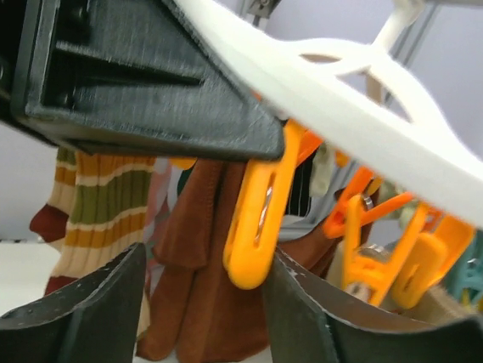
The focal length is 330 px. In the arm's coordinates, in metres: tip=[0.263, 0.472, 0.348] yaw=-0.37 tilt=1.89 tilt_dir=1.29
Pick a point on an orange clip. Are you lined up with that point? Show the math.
Orange clip: pixel (251, 240)
Going straight down, the gripper lands at: (202, 252)
Offset right in the picture ≈ 0.010 m
Offset up in the picture ≈ -0.026 m (measured parallel to the ground, though from here the point appears above the landing spot)
Picture right, in the arm's axes = (cos(yaw), sin(yaw)) = (cos(-0.37), sin(-0.37)) = (0.932, -0.362)
Picture up, in the arm's axes = (-sin(yaw), cos(yaw)) = (0.362, 0.932)
Move = offset right * picture right + offset up * picture up = 0.010 * (0.932, -0.362) + (-0.026) * (0.362, 0.932) = (0.000, -0.028) m
New position = tip + move = (0.263, 0.472) + (0.000, -0.028) = (0.263, 0.444) m
Length of the move = sqrt(0.000^2 + (-0.028)^2) = 0.028 m
Lined up (within 0.02 m)? 0.028 >= 0.02, so no
